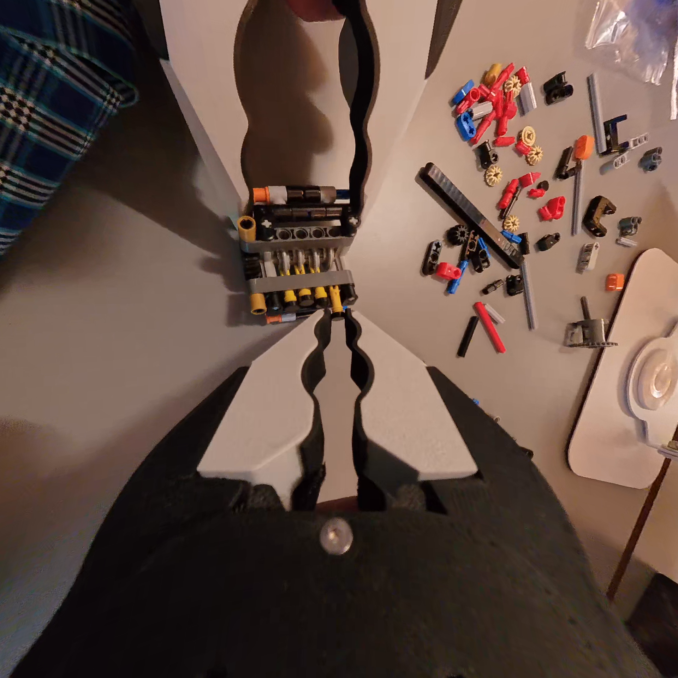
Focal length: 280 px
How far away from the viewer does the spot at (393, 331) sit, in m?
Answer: 0.190 m
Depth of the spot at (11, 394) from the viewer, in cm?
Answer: 12.8 cm
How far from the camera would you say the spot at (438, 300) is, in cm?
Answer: 19.9 cm
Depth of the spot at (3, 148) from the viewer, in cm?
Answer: 8.5 cm
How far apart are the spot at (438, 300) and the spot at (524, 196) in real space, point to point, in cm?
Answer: 10.5 cm
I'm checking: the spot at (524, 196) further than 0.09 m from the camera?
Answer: yep
